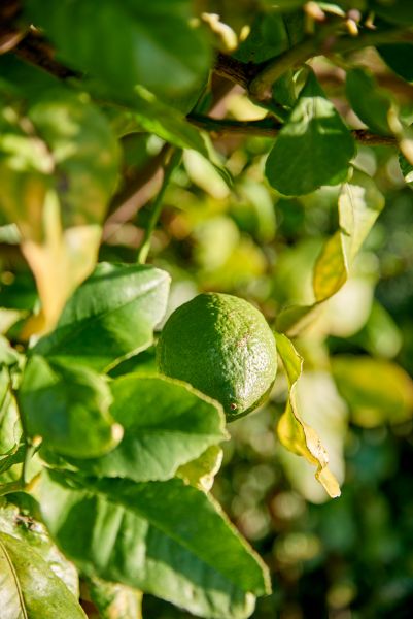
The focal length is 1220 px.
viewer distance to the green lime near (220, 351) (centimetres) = 51
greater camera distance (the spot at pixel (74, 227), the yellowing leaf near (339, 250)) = yellowing leaf near (339, 250)
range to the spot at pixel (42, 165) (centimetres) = 38
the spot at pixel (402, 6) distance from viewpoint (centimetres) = 41
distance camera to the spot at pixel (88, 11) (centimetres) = 38
